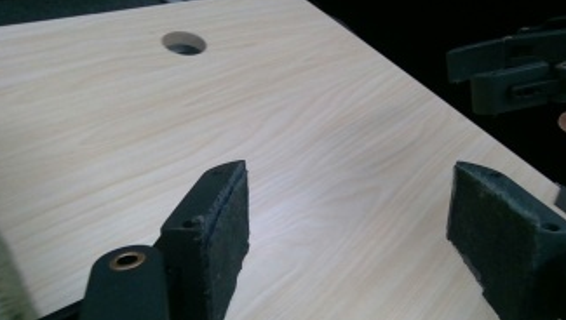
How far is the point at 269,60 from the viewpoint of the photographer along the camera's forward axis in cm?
47.1

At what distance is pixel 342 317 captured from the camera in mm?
271

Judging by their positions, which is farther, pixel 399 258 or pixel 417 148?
pixel 417 148

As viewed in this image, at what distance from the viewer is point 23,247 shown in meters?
0.26

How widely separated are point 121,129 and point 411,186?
0.28 metres

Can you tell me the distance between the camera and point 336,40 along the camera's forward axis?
54.6 cm

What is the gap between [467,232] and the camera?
90mm

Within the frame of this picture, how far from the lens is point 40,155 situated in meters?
0.31

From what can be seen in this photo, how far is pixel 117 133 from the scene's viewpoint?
1.120ft

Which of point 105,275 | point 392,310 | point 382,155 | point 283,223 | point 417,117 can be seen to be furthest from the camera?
point 417,117

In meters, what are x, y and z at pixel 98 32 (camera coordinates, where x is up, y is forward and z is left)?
(0.139, 0.431, 0.199)

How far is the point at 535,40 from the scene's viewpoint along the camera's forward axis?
0.806 ft

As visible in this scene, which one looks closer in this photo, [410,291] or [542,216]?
[542,216]

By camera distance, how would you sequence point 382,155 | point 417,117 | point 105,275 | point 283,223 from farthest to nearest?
point 417,117
point 382,155
point 283,223
point 105,275

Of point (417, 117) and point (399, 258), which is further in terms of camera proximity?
point (417, 117)

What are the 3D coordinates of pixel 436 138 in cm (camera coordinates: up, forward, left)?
(2.6, 44.4, -18.7)

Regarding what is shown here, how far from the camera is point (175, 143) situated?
0.35m

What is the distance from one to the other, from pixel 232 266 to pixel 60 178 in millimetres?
265

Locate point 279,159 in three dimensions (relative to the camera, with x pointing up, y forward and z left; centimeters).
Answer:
(0.1, 36.3, 0.2)

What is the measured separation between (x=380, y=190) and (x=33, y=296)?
11.09 inches

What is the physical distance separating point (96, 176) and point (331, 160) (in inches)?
8.13

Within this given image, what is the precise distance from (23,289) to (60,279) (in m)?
0.02

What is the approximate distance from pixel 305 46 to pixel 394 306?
35.9 cm
